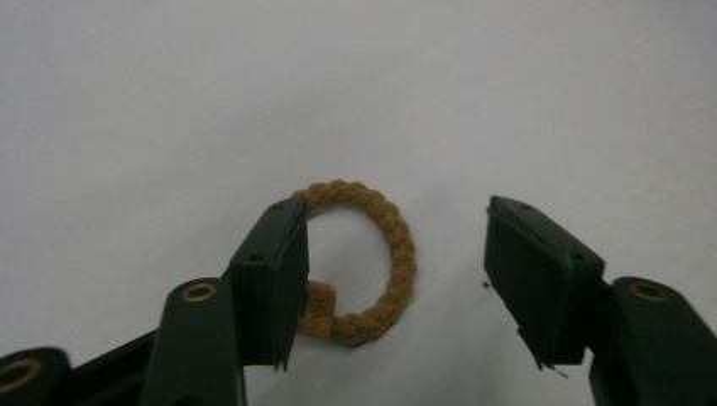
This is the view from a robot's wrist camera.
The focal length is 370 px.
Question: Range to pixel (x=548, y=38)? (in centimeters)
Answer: 18.1 cm

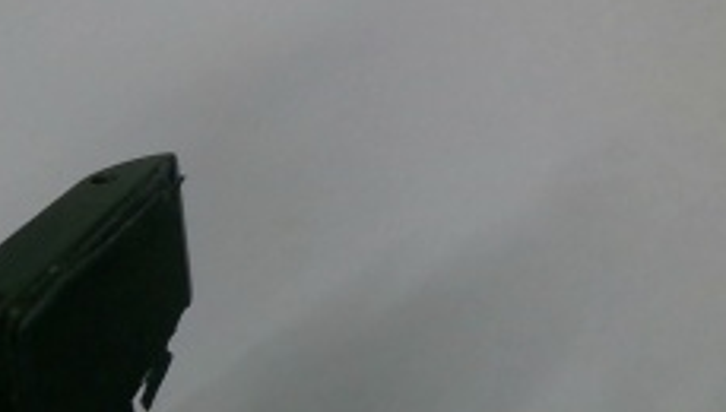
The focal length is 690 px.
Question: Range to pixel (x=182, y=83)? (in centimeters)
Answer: 17.0 cm

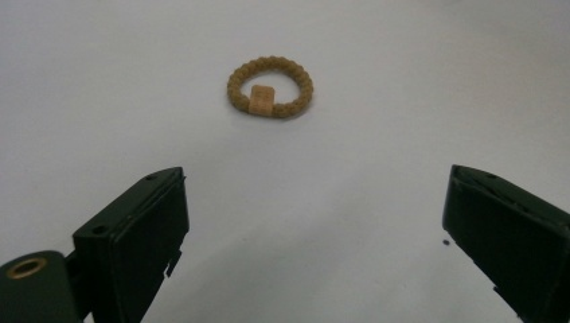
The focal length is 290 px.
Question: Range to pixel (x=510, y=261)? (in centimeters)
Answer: 7.1 cm

